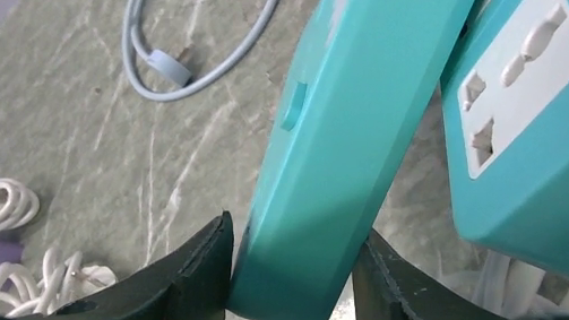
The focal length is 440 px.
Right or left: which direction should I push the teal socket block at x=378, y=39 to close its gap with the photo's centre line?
left
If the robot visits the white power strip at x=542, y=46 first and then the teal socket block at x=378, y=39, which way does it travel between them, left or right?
left
